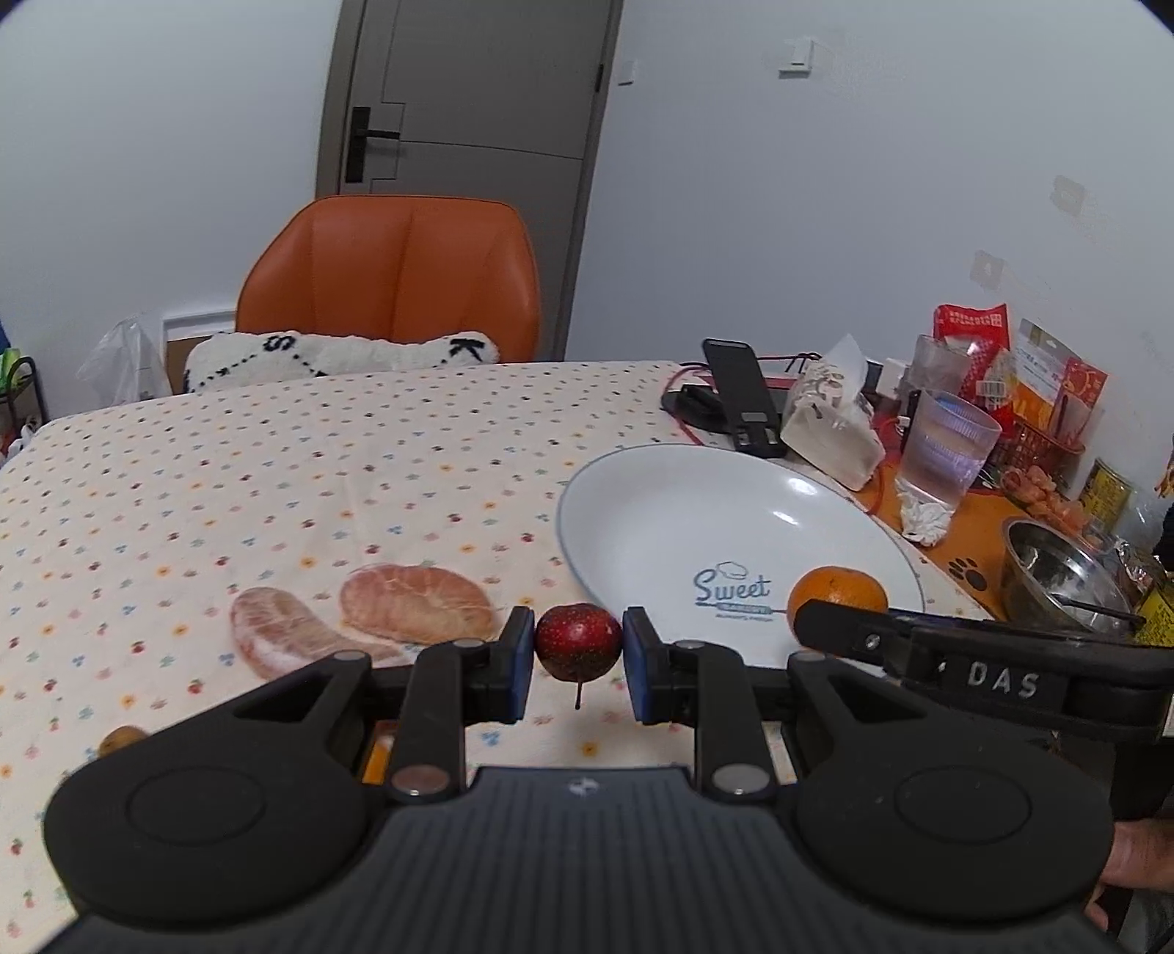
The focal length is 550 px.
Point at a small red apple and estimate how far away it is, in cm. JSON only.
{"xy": [577, 641], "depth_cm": 14.0}
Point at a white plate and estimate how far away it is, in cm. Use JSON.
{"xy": [703, 538], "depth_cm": 32.5}
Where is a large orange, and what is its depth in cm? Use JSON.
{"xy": [837, 584], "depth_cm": 19.5}
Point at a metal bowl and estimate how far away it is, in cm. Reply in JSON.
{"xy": [1041, 561], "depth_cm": 33.9}
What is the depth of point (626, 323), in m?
1.56
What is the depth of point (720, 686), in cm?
8.7
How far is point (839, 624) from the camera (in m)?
0.15
